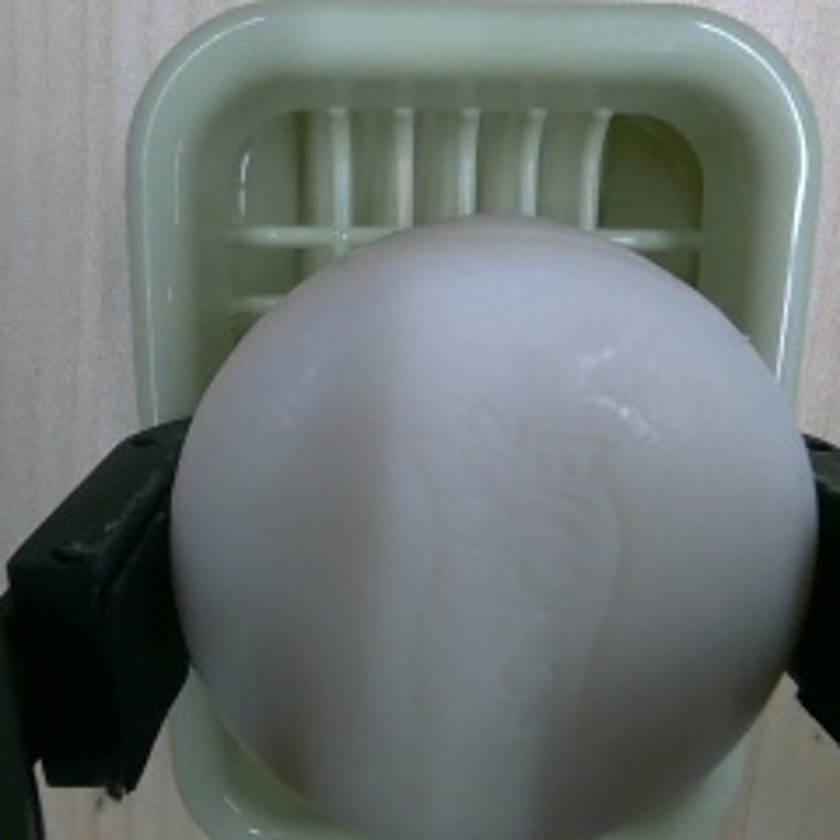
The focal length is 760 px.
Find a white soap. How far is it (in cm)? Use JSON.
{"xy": [491, 526], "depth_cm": 6.5}
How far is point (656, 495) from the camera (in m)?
0.065
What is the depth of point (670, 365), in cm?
6.6
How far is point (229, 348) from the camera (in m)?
0.101
